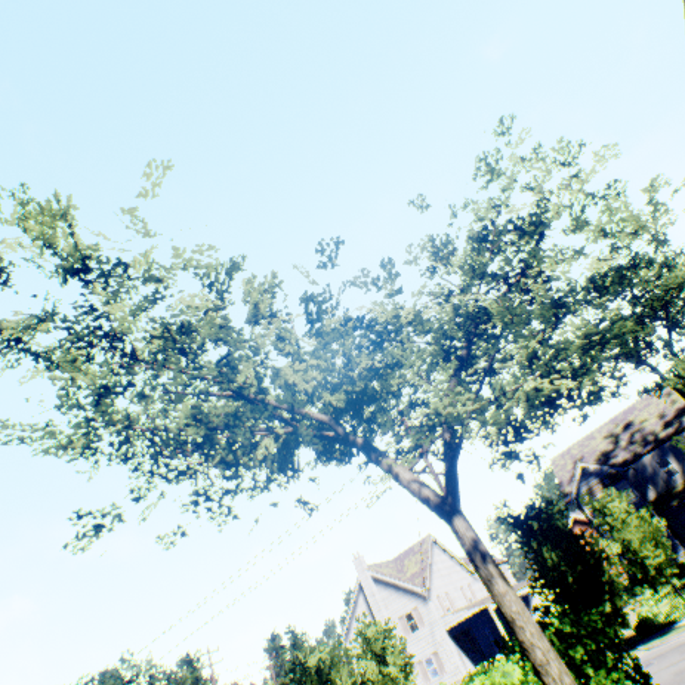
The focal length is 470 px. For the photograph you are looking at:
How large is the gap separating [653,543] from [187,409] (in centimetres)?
2436

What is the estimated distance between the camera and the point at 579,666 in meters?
9.60

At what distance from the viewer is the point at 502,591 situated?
901 centimetres

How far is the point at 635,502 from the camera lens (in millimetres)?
37349

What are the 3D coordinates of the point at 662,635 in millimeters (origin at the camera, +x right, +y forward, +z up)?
(15140, 23193, -13733)

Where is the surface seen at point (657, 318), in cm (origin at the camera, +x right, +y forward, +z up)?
(1855, 2739, 150)

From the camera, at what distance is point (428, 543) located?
4859cm

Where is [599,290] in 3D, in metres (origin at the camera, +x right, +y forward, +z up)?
(5.70, 10.28, 1.19)

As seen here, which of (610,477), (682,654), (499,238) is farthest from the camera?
(610,477)

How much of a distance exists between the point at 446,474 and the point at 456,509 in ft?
2.61

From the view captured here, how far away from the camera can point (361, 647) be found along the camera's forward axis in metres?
31.3

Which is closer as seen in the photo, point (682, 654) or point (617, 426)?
point (682, 654)

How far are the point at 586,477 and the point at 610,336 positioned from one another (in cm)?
3551

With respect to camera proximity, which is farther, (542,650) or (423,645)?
(423,645)

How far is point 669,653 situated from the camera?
19861 mm

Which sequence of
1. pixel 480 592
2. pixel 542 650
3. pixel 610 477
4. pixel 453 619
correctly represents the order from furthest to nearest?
1. pixel 480 592
2. pixel 453 619
3. pixel 610 477
4. pixel 542 650

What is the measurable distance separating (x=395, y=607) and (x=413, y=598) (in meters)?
2.12

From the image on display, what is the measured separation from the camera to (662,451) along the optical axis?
37875 millimetres

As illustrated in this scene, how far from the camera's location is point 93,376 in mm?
12036

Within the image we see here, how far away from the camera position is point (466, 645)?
141ft

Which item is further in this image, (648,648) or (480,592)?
(480,592)

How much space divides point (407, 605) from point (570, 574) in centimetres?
3340

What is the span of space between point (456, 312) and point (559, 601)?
32.6 ft
